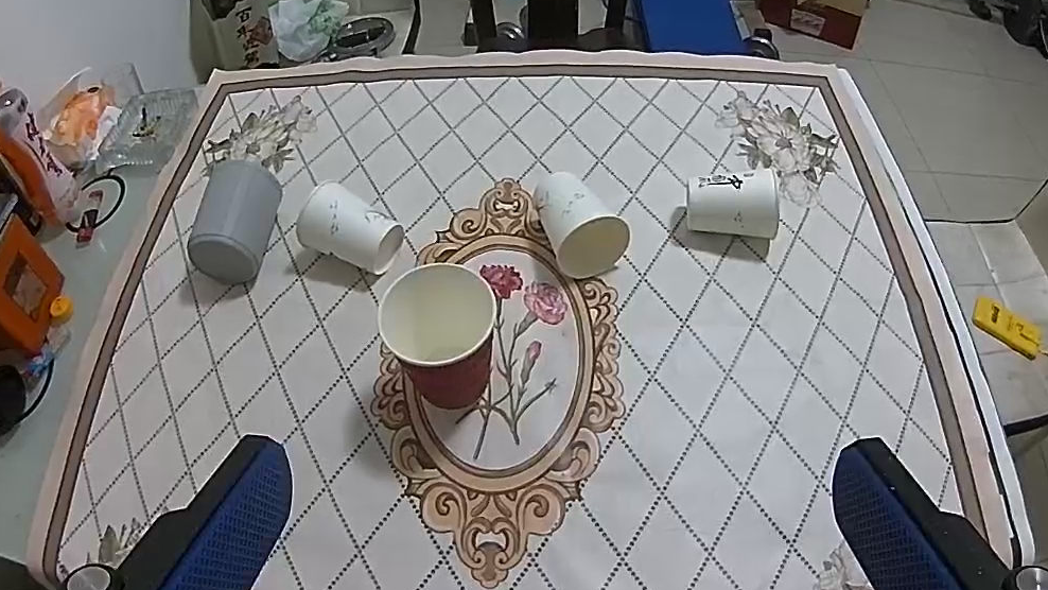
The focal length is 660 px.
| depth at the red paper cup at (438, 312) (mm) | 479 |
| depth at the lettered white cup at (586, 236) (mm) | 586 |
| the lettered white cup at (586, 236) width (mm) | 61 |
